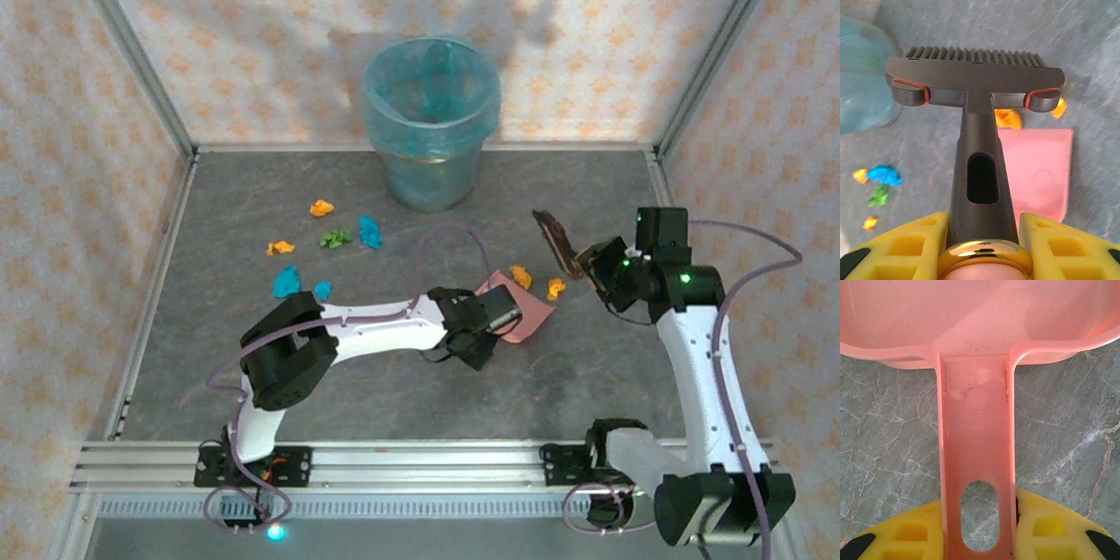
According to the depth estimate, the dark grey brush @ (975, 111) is 0.135 m from the camera.
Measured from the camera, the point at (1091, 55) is 0.241 m away.
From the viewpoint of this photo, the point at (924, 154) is 0.447 m away.
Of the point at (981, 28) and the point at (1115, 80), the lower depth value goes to the point at (1115, 80).
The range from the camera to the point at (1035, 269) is 0.062 m.
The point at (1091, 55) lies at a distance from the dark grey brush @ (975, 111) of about 0.180 m.
